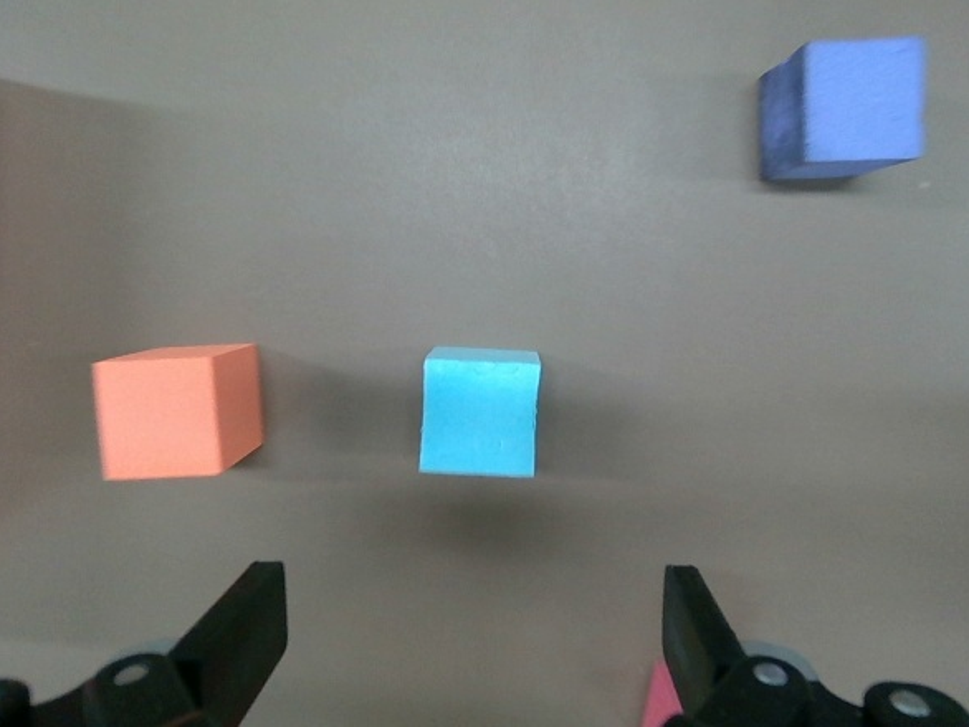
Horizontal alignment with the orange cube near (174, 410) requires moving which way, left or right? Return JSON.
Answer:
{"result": "left"}
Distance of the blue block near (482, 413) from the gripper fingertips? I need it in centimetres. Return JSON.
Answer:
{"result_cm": 17.0}
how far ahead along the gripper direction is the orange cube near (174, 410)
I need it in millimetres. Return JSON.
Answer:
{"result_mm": 165}
